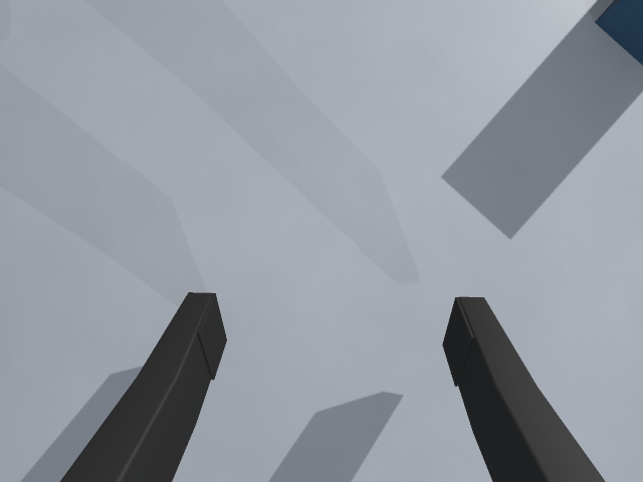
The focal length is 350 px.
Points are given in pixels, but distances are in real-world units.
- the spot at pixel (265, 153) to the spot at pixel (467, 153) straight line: 7.0 cm
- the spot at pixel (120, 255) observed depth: 11.5 cm
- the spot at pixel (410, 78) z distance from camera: 12.4 cm
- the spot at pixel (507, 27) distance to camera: 12.7 cm
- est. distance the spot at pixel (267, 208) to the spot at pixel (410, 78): 6.7 cm
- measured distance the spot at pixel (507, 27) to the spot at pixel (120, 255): 15.6 cm
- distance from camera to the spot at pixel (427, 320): 11.9 cm
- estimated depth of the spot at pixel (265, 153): 12.0 cm
